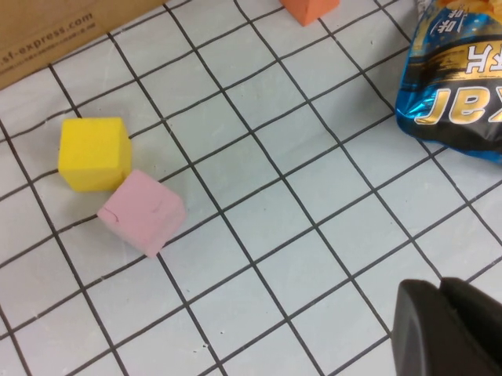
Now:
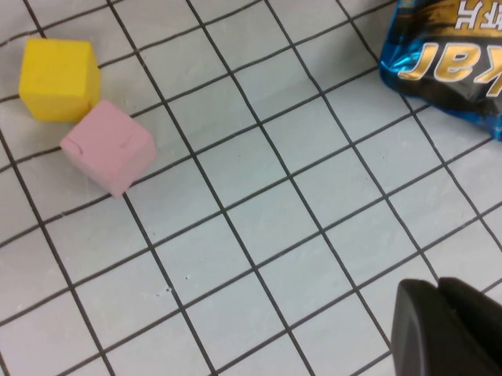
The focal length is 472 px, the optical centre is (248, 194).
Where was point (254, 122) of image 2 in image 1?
[277, 176]
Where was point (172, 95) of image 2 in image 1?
[198, 158]
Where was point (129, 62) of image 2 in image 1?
[157, 130]
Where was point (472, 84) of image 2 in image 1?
[488, 123]
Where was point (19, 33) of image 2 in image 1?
[55, 112]
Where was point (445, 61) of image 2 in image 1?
[458, 104]
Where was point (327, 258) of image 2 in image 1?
[359, 305]
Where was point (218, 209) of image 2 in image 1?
[248, 263]
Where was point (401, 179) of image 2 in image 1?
[426, 221]
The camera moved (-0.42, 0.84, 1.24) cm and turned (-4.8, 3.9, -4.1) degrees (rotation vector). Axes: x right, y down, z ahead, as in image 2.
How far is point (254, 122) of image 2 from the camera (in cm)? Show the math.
In image 1: (277, 176)
Lens distortion: small
Without the rotation = (277, 176) rotated by (4.8, -3.9, 4.1) degrees = (248, 137)
Parallax in y = 137 - 122 = 15 px
Pixels from centre = 137 - 194 = -57 px
Depth = (focal length * move down - pixels from centre * move ahead) / parallax = (472 * 0.84 - (-57) * 1.24) / 15 = (396.48 - (-70.68)) / 15 = 467.16 / 15 = 31.1 cm
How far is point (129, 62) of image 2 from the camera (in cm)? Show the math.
In image 1: (157, 130)
Lens distortion: small
Without the rotation = (157, 130) rotated by (4.8, -3.9, 4.1) degrees = (128, 80)
Parallax in y = 80 - 62 = 18 px
Pixels from centre = 80 - 194 = -114 px
Depth = (focal length * move down - pixels from centre * move ahead) / parallax = (472 * 0.84 - (-114) * 1.24) / 18 = (396.48 - (-141.36)) / 18 = 537.84 / 18 = 29.9 cm
